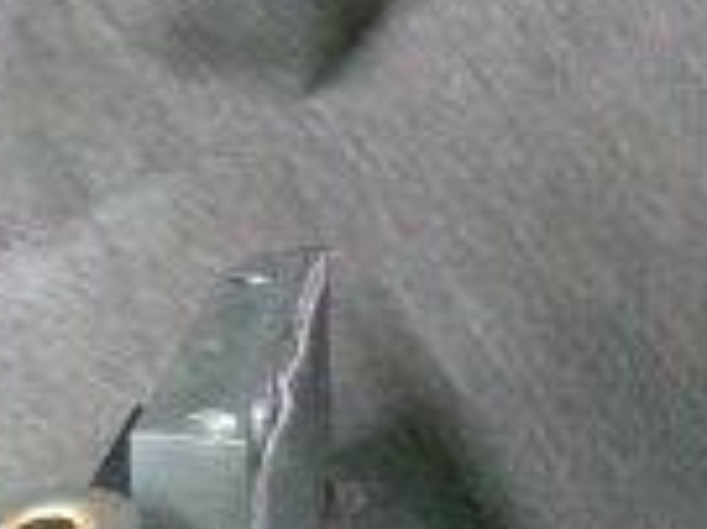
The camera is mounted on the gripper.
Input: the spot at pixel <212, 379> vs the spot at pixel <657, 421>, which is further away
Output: the spot at pixel <657, 421>
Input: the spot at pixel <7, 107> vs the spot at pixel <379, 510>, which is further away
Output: the spot at pixel <7, 107>
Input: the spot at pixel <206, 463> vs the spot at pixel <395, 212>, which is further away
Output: the spot at pixel <395, 212>
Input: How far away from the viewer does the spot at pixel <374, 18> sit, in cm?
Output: Estimated at 17.1 cm.
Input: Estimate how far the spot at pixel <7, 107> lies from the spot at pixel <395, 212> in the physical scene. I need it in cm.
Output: I get 6.0 cm.
